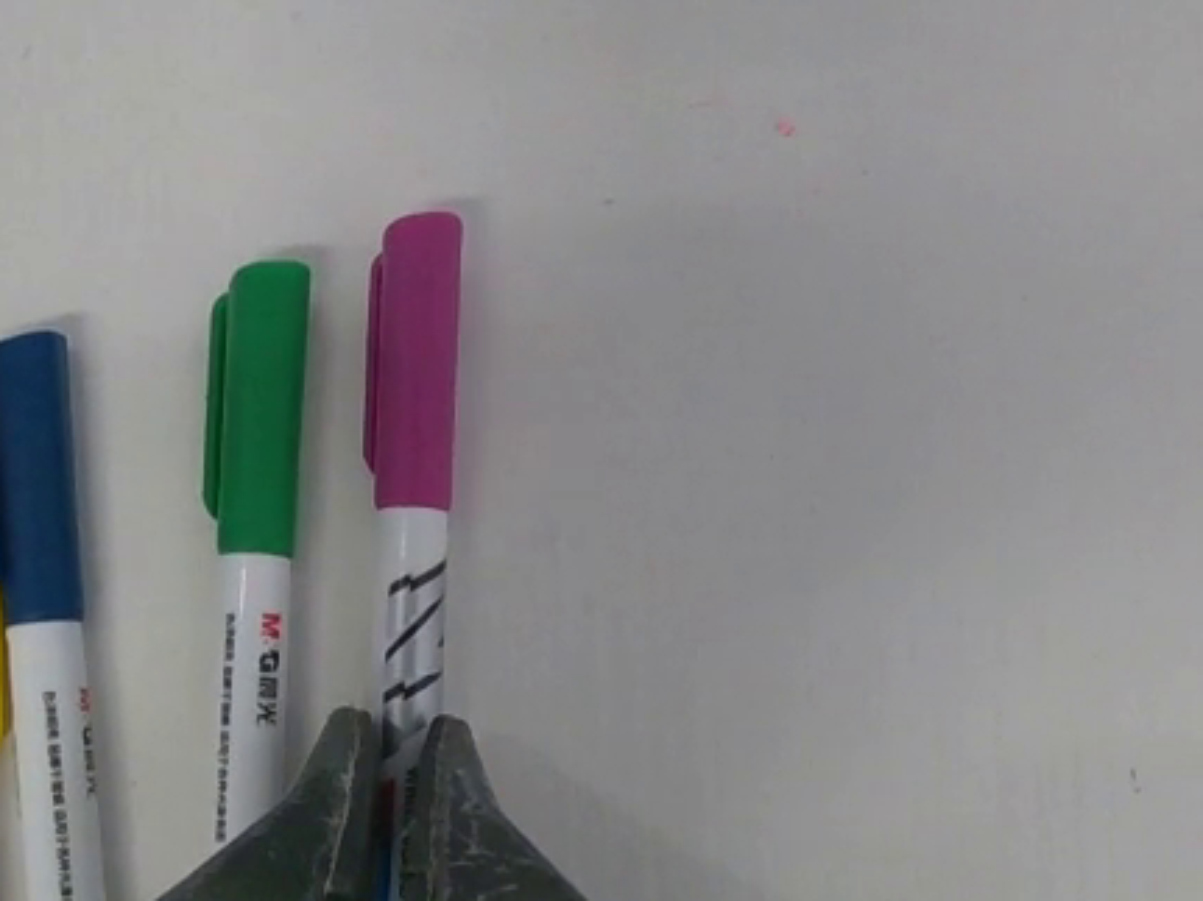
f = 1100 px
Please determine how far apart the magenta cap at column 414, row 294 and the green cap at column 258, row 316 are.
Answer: 2.2 centimetres.
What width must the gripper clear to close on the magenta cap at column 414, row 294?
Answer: 1.3 centimetres.
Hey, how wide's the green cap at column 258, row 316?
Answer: 1.4 centimetres.
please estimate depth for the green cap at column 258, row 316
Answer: 15.3 centimetres.
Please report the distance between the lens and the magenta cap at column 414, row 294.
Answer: 15.0 centimetres.
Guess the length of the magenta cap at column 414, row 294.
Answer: 4.1 centimetres.
